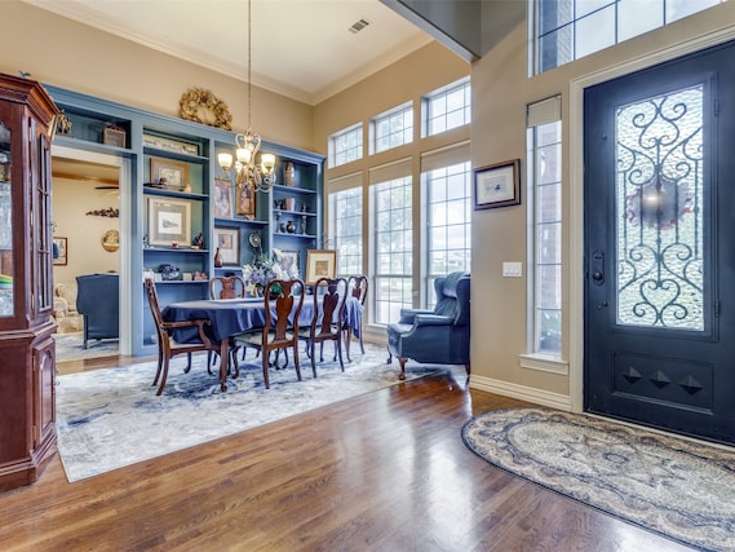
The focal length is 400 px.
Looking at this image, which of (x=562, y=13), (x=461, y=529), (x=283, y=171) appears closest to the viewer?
(x=461, y=529)

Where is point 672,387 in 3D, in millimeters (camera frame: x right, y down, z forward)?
(1968, 717, 2533)

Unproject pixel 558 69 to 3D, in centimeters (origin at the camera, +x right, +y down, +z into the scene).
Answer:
(148, -160, 306)

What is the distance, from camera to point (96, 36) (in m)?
4.90

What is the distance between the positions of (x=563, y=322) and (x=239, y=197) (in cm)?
487

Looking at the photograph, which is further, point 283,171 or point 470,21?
point 283,171

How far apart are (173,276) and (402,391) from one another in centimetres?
362

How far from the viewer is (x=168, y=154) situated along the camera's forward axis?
17.7 ft

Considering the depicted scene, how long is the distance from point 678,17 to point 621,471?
286cm

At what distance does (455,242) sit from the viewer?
4.95 m

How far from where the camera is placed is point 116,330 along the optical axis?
569 centimetres

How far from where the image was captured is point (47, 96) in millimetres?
2208

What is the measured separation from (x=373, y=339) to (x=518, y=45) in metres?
4.07

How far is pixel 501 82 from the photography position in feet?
11.2

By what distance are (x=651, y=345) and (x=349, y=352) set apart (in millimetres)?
3137

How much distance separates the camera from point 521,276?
10.8 ft

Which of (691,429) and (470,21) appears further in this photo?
(470,21)

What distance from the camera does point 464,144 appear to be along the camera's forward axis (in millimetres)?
4731

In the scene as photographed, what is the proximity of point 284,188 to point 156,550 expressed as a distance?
17.8 feet

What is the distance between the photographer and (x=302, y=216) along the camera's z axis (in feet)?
22.5

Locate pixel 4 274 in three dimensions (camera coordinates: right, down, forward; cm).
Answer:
(-179, -1, 202)

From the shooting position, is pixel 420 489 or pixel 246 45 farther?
pixel 246 45

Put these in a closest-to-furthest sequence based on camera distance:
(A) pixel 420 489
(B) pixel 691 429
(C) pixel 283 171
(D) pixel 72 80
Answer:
1. (A) pixel 420 489
2. (B) pixel 691 429
3. (D) pixel 72 80
4. (C) pixel 283 171
